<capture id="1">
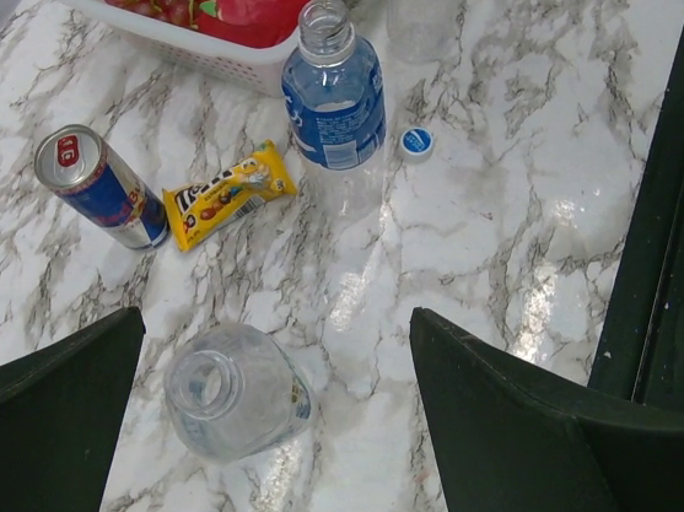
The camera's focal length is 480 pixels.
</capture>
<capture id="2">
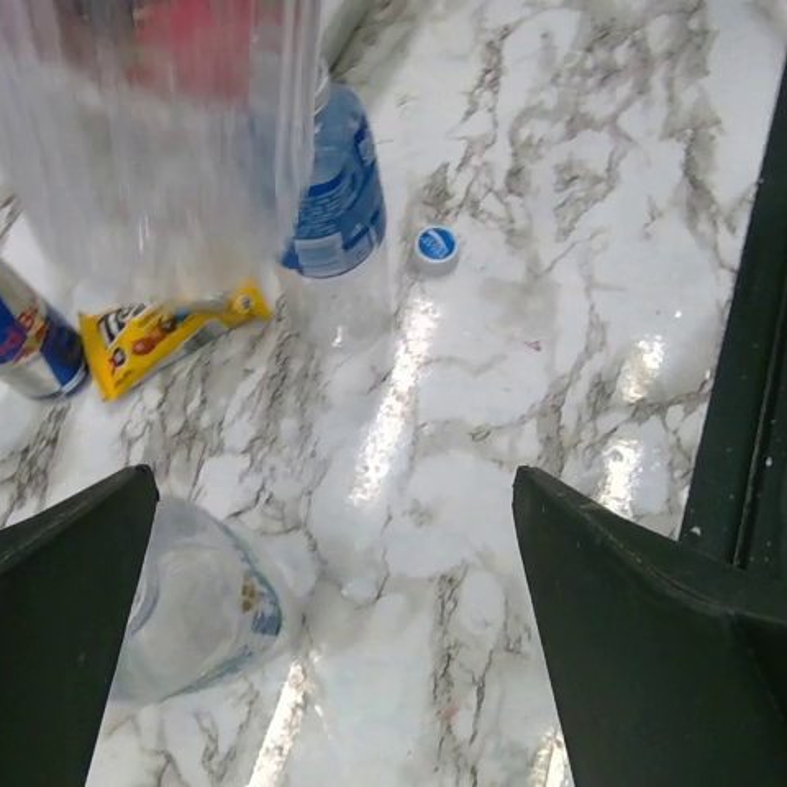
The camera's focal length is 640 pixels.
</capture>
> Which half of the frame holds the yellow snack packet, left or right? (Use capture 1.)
Left.
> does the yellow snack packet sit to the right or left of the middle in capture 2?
Left.
